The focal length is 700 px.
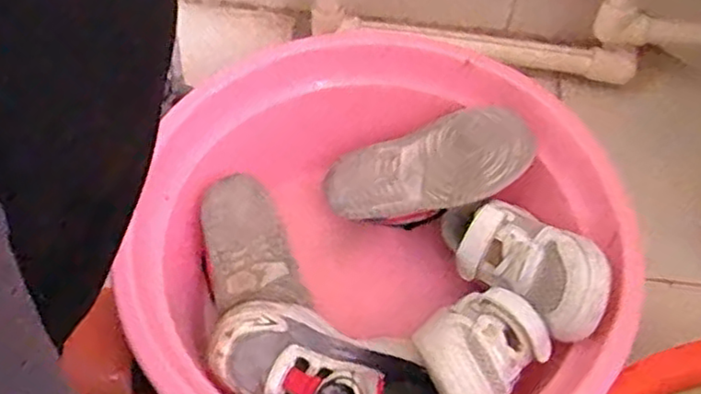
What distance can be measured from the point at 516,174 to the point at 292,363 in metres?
0.228

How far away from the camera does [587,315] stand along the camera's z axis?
1.551 feet

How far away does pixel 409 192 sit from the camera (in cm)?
57.8

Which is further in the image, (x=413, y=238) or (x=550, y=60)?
(x=550, y=60)

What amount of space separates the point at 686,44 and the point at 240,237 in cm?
49.5

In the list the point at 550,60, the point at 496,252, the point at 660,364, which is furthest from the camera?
the point at 550,60

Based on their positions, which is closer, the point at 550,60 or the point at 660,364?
the point at 660,364

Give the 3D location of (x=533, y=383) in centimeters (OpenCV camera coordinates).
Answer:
(12.4, 12.7, 47.4)

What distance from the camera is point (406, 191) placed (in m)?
0.580

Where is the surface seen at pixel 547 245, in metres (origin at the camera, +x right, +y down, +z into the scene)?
(0.142, 0.035, 0.502)

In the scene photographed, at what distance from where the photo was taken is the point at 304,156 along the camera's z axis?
699 millimetres

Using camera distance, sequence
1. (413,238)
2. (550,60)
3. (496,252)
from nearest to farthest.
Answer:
(496,252) → (413,238) → (550,60)

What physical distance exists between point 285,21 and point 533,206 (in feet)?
1.242

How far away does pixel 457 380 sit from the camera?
40.4 cm

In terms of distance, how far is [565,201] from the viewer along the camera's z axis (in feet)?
1.792

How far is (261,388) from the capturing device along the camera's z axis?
0.477 metres

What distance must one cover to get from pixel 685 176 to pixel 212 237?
0.466 metres

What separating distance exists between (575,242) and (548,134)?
0.105 meters

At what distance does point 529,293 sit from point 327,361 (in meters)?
0.151

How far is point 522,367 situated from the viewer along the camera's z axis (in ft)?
1.582

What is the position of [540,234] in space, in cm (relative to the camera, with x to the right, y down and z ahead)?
(14.0, 2.7, 51.3)

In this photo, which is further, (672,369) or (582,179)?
(582,179)

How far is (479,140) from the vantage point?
1.847 feet
